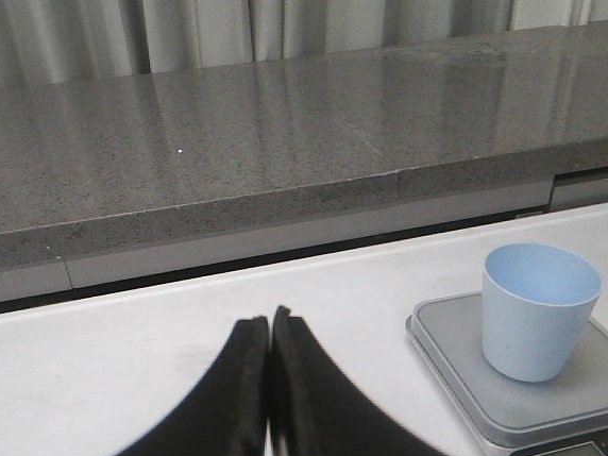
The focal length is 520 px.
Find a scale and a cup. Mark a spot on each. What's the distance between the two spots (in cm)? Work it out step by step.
Scale: pixel (540, 431), depth: about 35.6 cm
Cup: pixel (540, 287), depth: about 39.7 cm
Difference in the image plane: about 9.5 cm
Depth difference = 39.7 - 35.6 = 4.1 cm
Straight-line distance = sqrt(difference in the image plane^2 + depth difference^2) = sqrt(9.5^2 + 4.1^2) = 10.3 cm
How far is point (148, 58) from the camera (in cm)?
109.1
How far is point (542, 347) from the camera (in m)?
0.36
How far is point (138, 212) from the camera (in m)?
0.54
